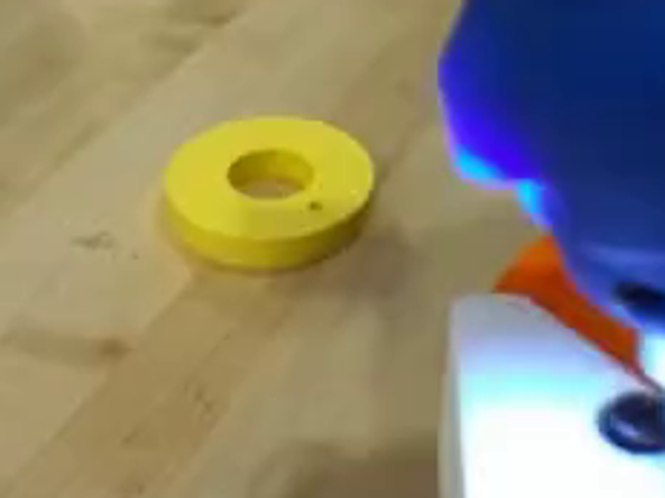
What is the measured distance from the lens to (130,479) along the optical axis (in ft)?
1.160

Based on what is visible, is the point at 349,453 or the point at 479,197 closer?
the point at 349,453

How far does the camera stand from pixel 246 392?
0.381 m

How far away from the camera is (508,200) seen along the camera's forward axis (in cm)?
46.3

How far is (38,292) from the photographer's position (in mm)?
422

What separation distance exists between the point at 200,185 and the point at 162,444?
0.124m

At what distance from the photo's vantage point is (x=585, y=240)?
0.398 feet

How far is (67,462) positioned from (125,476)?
0.067 feet

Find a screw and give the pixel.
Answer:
[643, 421]

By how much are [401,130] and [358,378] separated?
162 millimetres

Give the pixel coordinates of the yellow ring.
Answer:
(266, 194)

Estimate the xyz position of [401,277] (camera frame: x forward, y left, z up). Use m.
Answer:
(0.426, -0.028, -0.011)

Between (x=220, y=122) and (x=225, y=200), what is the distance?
8.7 centimetres

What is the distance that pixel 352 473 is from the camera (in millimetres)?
353

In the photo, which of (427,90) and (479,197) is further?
(427,90)

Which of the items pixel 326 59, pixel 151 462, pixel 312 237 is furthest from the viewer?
pixel 326 59

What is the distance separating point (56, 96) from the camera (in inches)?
20.92

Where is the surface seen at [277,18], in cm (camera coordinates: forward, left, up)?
(59.5, 3.1, 13.2)

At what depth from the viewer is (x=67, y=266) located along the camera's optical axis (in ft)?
1.423
